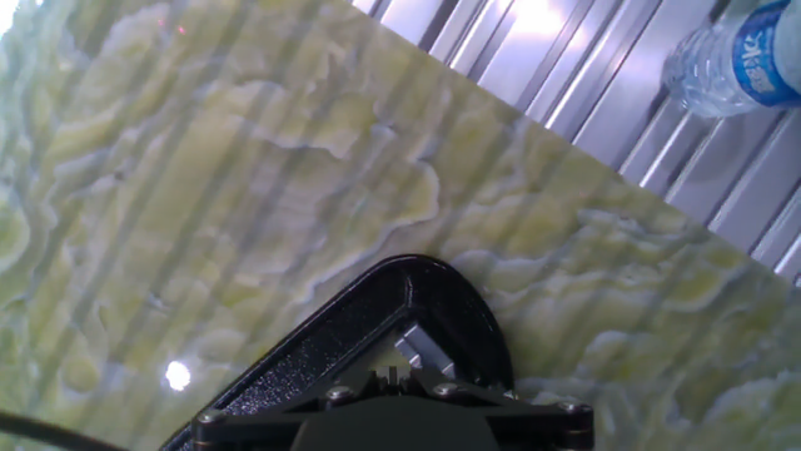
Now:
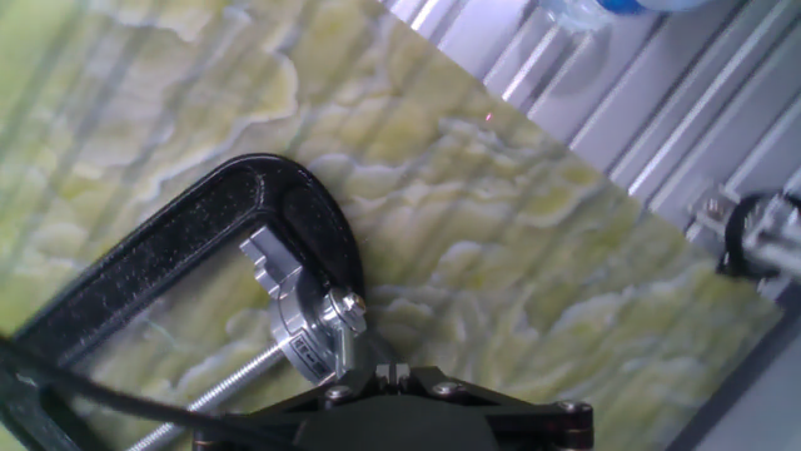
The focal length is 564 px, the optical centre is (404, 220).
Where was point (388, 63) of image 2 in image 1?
[525, 161]
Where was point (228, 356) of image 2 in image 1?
out of view
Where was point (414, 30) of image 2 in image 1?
[548, 129]
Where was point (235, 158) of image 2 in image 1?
[384, 260]
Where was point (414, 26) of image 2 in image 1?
[548, 126]
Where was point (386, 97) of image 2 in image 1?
[524, 193]
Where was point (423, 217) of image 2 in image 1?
[566, 307]
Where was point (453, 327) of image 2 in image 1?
[601, 419]
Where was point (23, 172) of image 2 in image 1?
[190, 284]
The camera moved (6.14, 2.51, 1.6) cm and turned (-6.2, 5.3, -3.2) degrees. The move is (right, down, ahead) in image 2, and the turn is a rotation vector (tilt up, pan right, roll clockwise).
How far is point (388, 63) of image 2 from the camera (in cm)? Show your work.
In image 1: (525, 161)
Lens distortion: small
Without the rotation = (525, 161) rotated by (6.2, -5.3, 3.2) degrees = (478, 105)
Disparity in x = 478 - 388 = 90 px
Pixels from centre = 478 - 404 = 74 px
Depth = (focal length * move right - pixels from centre * move ahead) / disparity = (564 * 6.14 - 74 * 1.6) / 90 = (3462.96 - 118.4) / 90 = 3344.56 / 90 = 37.2 cm
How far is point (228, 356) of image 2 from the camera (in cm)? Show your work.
In image 1: out of view, so can't triangulate
Estimated depth ~ 42.1 cm
